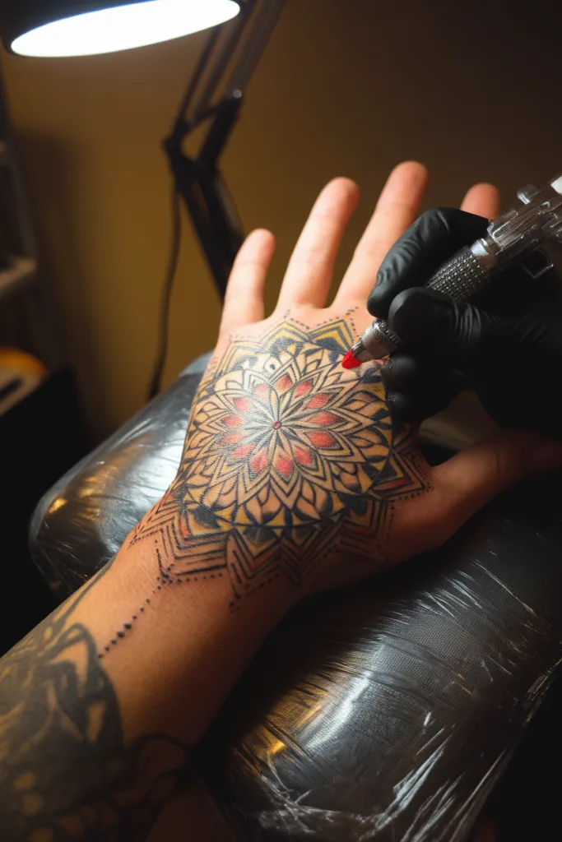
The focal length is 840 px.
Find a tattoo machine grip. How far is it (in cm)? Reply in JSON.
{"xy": [444, 281], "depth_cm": 39.5}
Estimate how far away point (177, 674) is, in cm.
35.4
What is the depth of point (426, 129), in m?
0.589
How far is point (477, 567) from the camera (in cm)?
38.0
